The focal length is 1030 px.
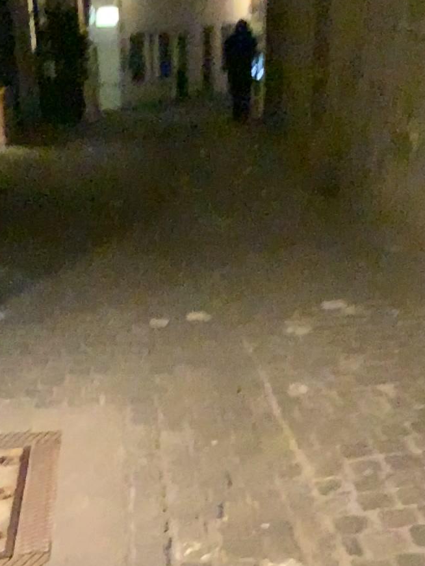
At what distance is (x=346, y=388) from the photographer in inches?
142

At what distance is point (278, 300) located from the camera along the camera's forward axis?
463 centimetres

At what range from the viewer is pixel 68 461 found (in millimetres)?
3047

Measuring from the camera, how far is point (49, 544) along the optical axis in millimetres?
2570

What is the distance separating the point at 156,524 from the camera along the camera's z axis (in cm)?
268

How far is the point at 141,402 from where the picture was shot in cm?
351
